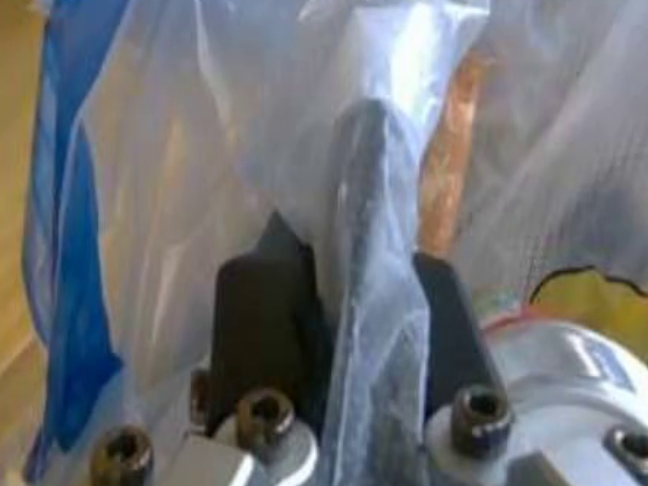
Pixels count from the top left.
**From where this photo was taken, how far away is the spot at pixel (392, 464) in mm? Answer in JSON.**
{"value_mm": 106}

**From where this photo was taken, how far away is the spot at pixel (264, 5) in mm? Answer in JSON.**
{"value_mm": 166}

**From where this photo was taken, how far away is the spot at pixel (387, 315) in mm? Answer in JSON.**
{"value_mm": 115}

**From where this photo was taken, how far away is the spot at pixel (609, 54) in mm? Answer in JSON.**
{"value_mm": 223}

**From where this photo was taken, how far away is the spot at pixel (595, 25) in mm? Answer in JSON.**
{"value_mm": 217}

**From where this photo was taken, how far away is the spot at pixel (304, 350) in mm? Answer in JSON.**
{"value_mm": 117}

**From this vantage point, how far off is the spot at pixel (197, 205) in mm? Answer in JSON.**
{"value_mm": 164}

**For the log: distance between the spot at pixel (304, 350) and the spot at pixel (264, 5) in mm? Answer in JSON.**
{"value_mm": 74}

